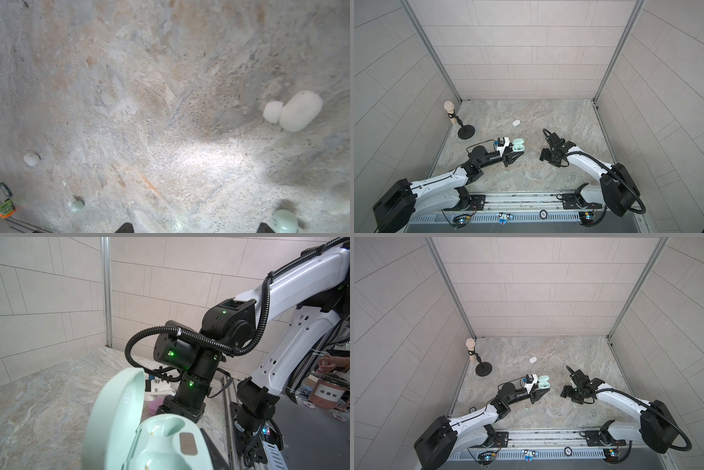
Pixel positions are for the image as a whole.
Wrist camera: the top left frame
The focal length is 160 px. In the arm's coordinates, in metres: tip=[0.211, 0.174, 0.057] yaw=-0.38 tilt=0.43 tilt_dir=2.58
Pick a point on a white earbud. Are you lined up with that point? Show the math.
White earbud: pixel (292, 111)
Going straight down, the gripper lands at: (217, 182)
Gap right in the picture ~ 0.042 m
Gap up in the picture ~ 0.063 m
Picture right, in the arm's axes = (cos(yaw), sin(yaw)) = (cos(-0.38), sin(-0.38)) = (0.929, -0.371)
Picture up, in the arm's axes = (-sin(yaw), cos(yaw)) = (0.371, 0.929)
Move = gap right * picture right + gap up * picture up = 0.042 * (0.929, -0.371) + 0.063 * (0.371, 0.929) = (0.062, 0.043) m
New position = tip + move = (0.211, 0.174) + (0.062, 0.043) = (0.273, 0.217) m
Distance to move = sqrt(0.062**2 + 0.043**2) = 0.075 m
Lined up (within 0.02 m)? 0.075 >= 0.02, so no
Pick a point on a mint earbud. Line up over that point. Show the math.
Mint earbud: pixel (285, 225)
Going straight down, the gripper lands at: (217, 182)
Gap right in the picture ~ 0.055 m
Gap up in the picture ~ -0.019 m
Picture right, in the arm's axes = (cos(yaw), sin(yaw)) = (cos(-0.38), sin(-0.38)) = (0.929, -0.371)
Picture up, in the arm's axes = (-sin(yaw), cos(yaw)) = (0.371, 0.929)
Move = gap right * picture right + gap up * picture up = 0.055 * (0.929, -0.371) + (-0.019) * (0.371, 0.929) = (0.044, -0.038) m
New position = tip + move = (0.211, 0.174) + (0.044, -0.038) = (0.255, 0.136) m
Distance to move = sqrt(0.044**2 + (-0.038)**2) = 0.058 m
Already lined up (within 0.02 m)? 0.058 >= 0.02, so no
